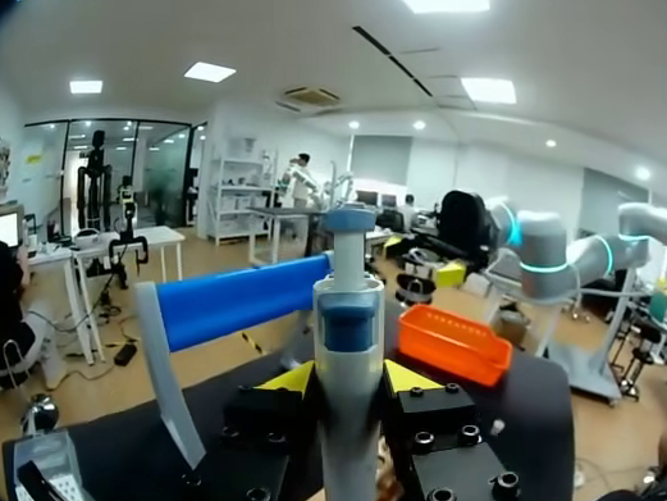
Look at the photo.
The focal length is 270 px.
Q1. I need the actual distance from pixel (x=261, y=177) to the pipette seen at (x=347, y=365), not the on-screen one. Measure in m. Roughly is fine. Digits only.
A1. 5.21

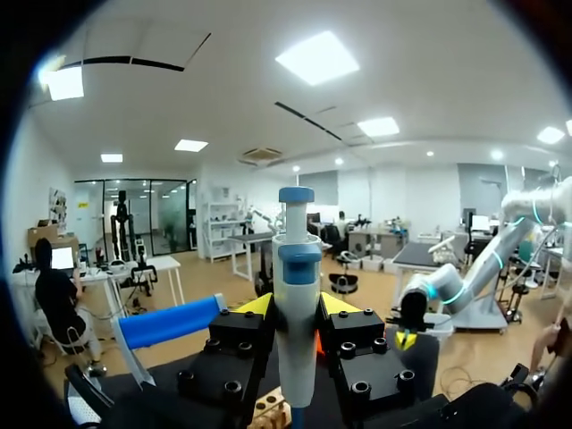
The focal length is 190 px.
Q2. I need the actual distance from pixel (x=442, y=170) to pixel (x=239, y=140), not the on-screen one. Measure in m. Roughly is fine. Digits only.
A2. 4.99

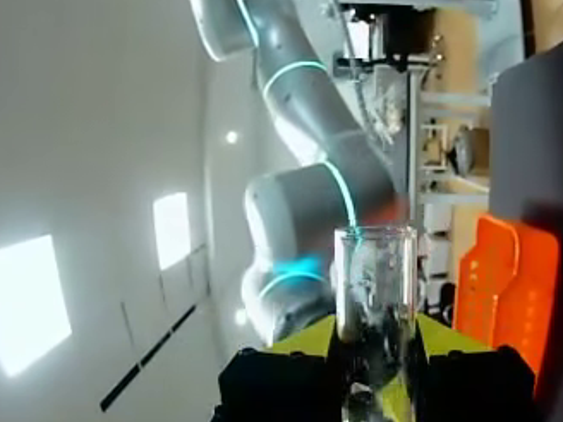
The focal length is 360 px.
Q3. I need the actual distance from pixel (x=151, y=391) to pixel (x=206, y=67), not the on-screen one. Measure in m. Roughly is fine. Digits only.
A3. 3.30

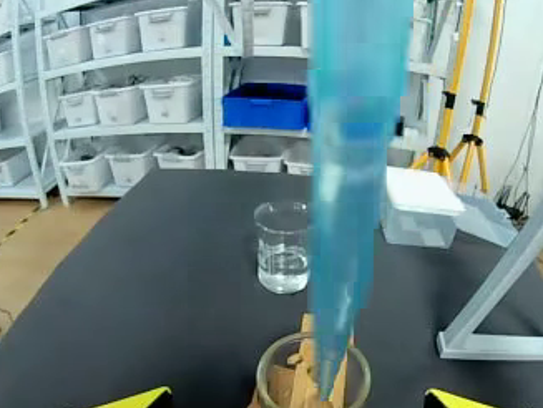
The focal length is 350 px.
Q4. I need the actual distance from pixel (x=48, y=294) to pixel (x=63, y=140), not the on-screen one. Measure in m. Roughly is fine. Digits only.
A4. 2.34

